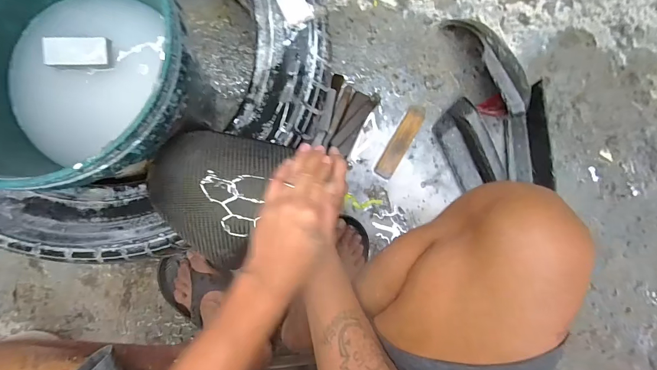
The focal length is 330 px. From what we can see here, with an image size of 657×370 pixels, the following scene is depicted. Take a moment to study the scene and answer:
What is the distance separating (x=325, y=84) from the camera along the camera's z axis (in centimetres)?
47.2

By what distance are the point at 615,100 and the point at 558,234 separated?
75.0cm

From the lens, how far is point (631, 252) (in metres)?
0.751

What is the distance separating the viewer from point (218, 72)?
2.173 feet

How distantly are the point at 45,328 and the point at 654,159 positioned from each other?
4.401 ft

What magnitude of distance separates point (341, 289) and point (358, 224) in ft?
0.962

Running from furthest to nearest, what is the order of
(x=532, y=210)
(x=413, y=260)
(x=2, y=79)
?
(x=2, y=79), (x=413, y=260), (x=532, y=210)

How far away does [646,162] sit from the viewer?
780mm

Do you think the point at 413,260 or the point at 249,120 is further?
the point at 249,120

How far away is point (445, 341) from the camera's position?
287mm

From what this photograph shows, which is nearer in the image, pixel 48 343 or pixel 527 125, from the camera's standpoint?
pixel 48 343

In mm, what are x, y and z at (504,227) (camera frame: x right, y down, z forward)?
(136, 33, 260)

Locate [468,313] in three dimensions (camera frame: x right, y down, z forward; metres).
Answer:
(0.114, 0.105, 0.273)

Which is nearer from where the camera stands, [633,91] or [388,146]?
[388,146]

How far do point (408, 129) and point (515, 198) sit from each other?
1.483 feet

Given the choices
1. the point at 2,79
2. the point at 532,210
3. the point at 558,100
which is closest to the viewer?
the point at 532,210

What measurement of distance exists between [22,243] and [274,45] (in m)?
0.402

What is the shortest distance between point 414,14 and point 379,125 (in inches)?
9.90

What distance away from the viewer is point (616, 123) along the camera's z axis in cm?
76.3

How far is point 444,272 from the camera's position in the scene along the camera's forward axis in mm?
286

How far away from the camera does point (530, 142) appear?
70.3 cm

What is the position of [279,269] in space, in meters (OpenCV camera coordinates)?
(-0.051, 0.088, 0.347)

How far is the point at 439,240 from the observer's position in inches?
12.26
